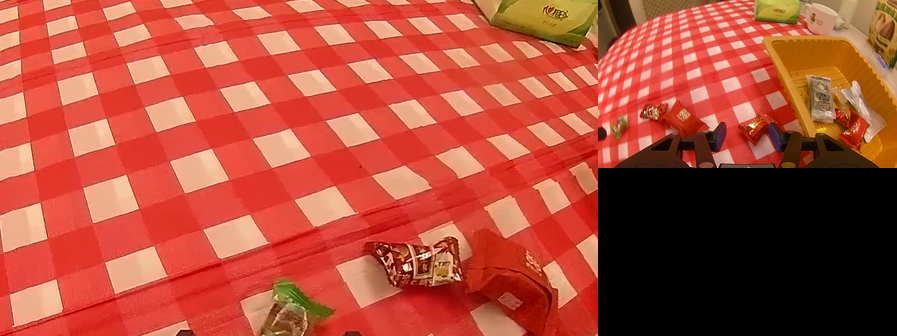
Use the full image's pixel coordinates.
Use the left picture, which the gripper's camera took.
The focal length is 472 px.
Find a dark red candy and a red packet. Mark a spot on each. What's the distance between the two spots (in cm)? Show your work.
Dark red candy: pixel (416, 262), depth: about 23.7 cm
Red packet: pixel (512, 285), depth: about 22.4 cm
Offset in the image plane: about 5.3 cm
Depth offset = 23.7 - 22.4 = 1.3 cm
Total distance = sqrt(offset in the image plane^2 + depth offset^2) = sqrt(5.3^2 + 1.3^2) = 5.5 cm
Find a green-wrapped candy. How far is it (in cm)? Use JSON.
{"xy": [282, 326], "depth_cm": 21.2}
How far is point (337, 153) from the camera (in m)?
0.298
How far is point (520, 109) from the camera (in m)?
0.358
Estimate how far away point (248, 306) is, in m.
0.227
